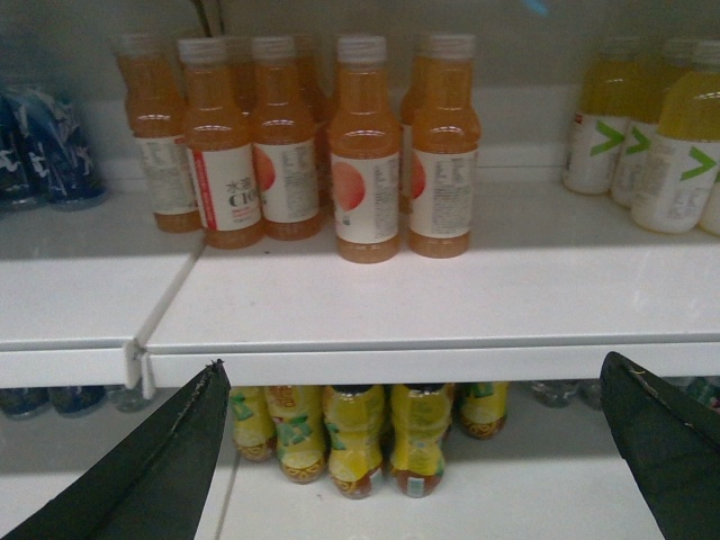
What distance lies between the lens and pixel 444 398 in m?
0.470

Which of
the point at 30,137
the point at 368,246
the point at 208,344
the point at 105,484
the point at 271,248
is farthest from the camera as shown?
the point at 30,137

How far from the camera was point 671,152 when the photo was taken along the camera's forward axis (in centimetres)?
44.5

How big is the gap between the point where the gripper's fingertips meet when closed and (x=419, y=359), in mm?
251

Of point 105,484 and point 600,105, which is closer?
point 105,484

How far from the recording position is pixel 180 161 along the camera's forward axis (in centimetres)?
46.6

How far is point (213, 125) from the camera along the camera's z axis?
0.418 meters

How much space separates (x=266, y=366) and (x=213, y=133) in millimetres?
225

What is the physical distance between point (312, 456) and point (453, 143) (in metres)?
0.385

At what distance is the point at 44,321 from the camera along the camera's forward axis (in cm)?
35.8

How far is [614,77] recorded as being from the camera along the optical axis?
1.684ft

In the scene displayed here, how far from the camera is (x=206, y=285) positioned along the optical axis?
1.369 ft

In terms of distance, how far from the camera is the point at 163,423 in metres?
0.077

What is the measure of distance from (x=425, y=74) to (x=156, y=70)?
26.0 centimetres

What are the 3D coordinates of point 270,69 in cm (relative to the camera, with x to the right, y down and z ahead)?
(-8.9, -19.7, 41.2)

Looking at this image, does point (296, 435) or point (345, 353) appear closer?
point (345, 353)

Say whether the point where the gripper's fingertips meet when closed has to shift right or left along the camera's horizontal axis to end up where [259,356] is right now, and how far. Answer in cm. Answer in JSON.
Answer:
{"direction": "left", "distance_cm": 9.1}

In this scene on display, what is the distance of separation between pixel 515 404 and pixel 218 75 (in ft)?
1.887

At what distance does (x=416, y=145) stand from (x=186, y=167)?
9.56 inches

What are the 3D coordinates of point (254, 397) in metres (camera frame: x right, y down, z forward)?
(-0.132, 0.134, 0.527)

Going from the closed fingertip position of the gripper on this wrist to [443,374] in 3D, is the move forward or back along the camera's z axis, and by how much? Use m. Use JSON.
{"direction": "forward", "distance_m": 0.252}

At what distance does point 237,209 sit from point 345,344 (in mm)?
199

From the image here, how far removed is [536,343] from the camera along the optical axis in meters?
0.348

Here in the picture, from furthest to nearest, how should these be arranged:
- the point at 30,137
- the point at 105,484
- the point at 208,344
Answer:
1. the point at 30,137
2. the point at 208,344
3. the point at 105,484

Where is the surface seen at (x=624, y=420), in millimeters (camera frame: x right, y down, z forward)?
(53, 28, 91)

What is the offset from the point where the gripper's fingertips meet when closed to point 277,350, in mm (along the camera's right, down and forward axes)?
(-78, 29, 247)

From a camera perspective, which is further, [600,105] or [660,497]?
[600,105]
